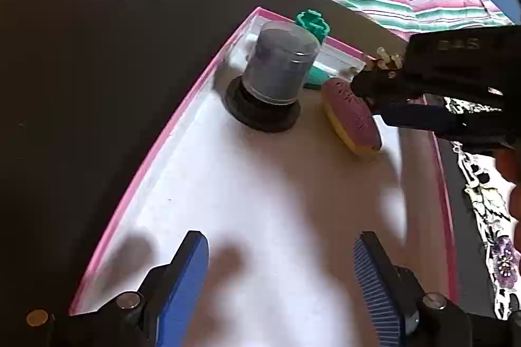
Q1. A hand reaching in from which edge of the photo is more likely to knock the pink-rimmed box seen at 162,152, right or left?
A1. Left

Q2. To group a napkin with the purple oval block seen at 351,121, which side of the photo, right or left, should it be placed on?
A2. Right

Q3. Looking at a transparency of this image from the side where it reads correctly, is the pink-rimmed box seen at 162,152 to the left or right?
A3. Left

